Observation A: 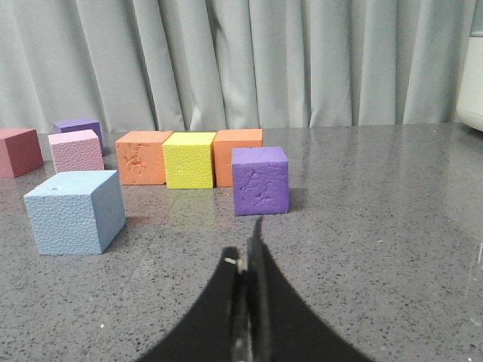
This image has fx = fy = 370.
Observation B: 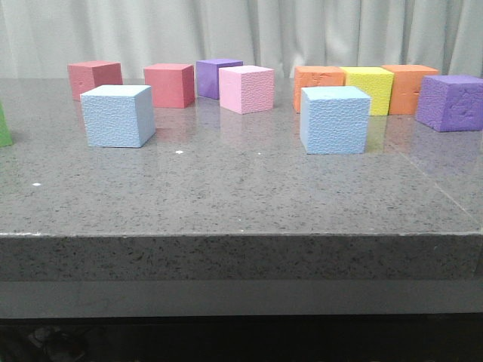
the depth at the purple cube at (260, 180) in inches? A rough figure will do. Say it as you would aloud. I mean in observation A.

fifteen inches

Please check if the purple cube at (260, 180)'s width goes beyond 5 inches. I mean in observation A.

no

